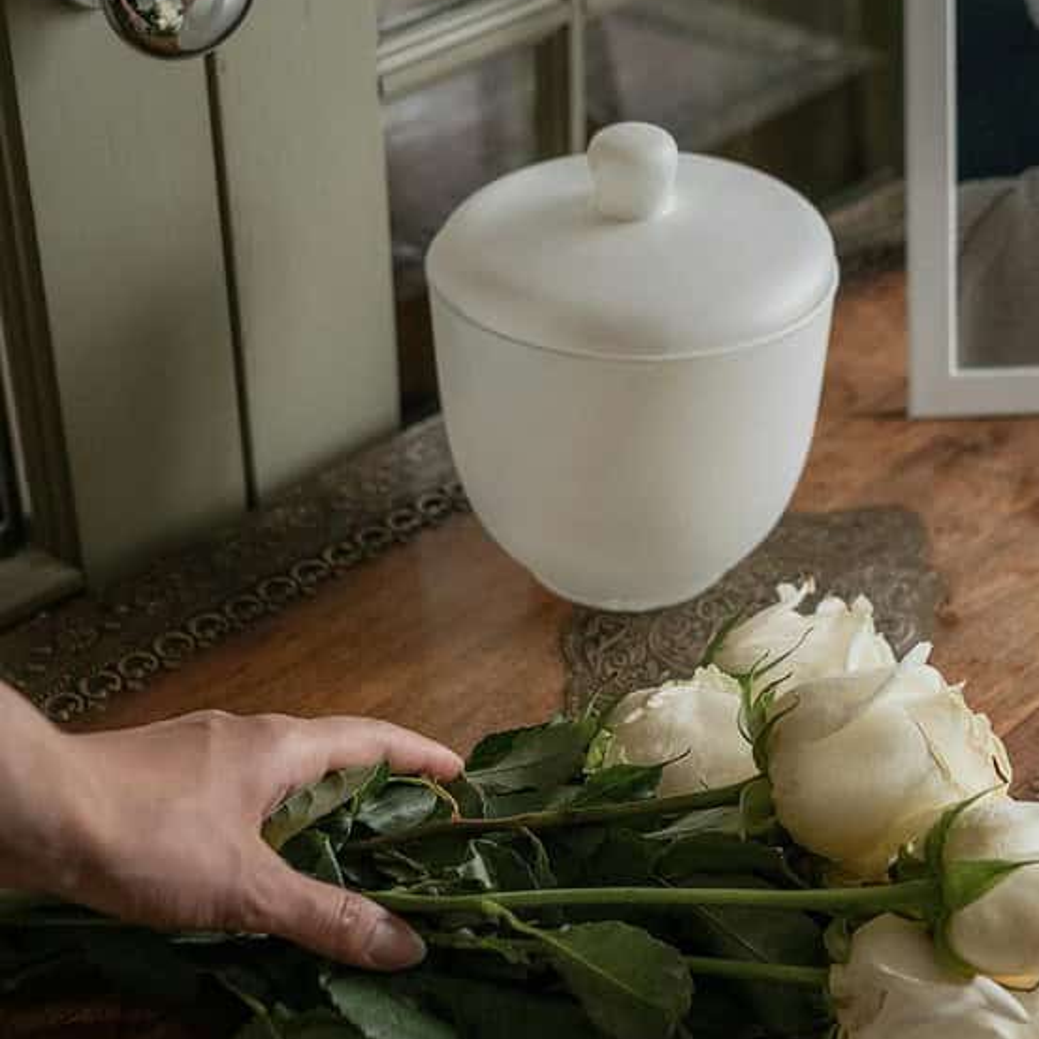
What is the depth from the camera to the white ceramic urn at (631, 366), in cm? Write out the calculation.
Edges: (631, 121), (631, 613)
Actual size parallel to the image plane ≈ 19.6 cm
Apparent size = 613 - 121 = 492 px
Focal length ≈ 2160 px
Depth = focal length * actual size / apparent size = 2160 * 19.6 / 492 = 86.0 cm
